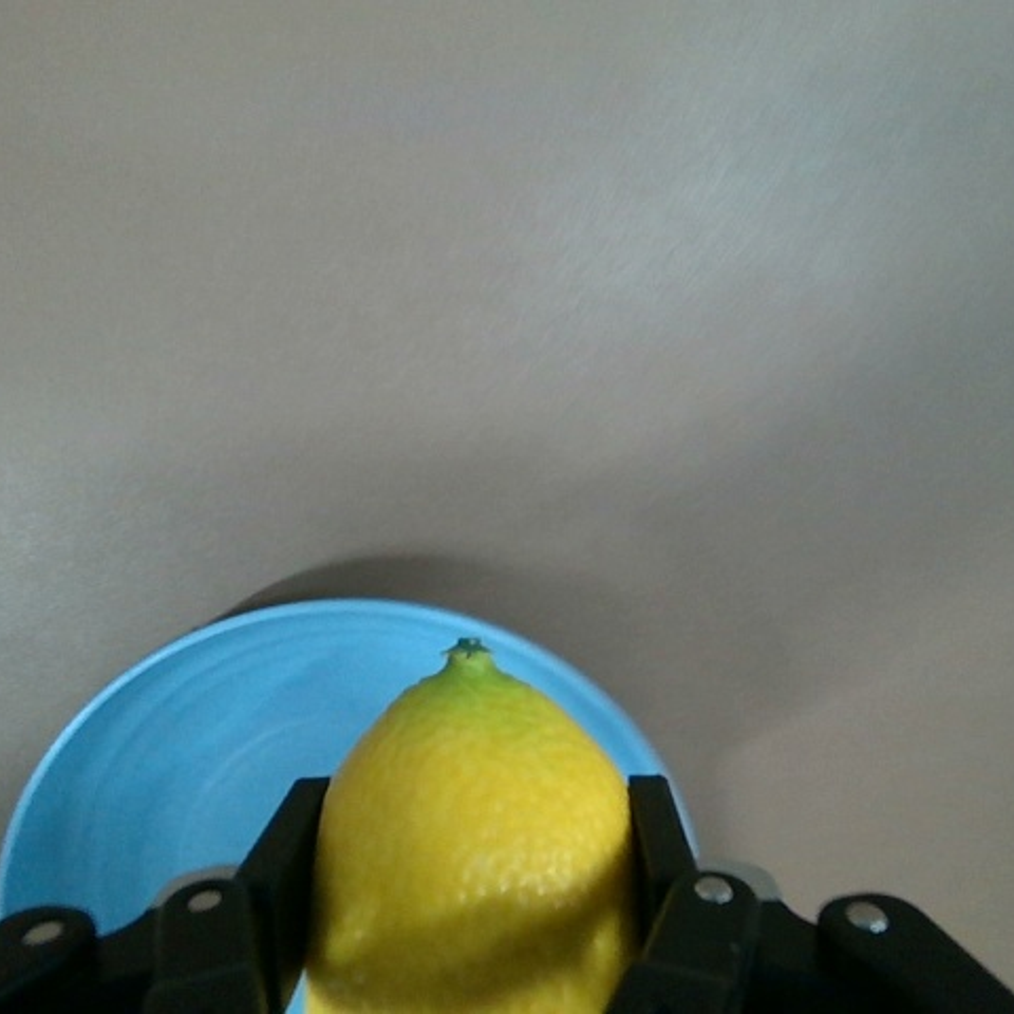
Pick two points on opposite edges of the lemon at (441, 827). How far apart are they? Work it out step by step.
True span ≈ 5.1 cm
Edges: (322, 827), (628, 827)
Span in the image = 628 - 322 = 306 px
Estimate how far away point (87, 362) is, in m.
0.230
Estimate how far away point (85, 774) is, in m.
0.227
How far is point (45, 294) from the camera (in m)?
0.226
